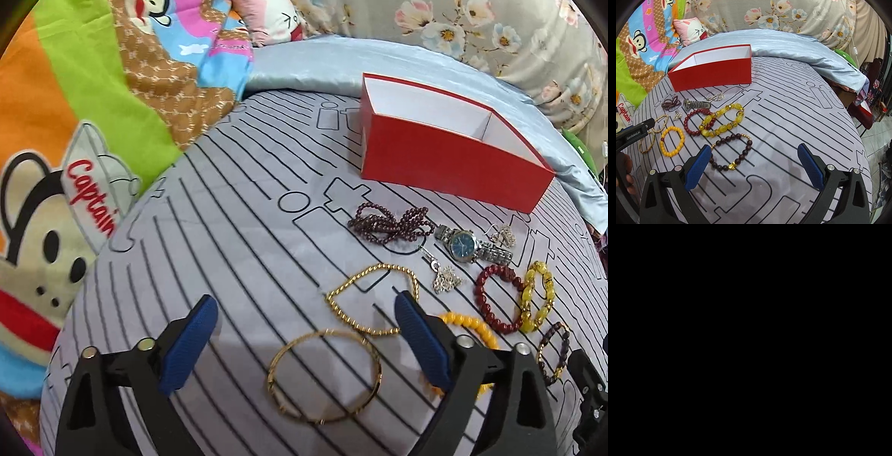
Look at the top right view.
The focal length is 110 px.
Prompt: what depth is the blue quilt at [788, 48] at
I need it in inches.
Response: approx. 16.4in

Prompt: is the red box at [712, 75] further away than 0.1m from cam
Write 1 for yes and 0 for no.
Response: 1

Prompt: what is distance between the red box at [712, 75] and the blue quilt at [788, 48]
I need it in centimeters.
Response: approx. 39.5cm

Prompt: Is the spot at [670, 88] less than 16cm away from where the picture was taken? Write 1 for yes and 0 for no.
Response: 0

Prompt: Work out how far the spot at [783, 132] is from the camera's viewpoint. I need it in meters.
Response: approx. 0.161m

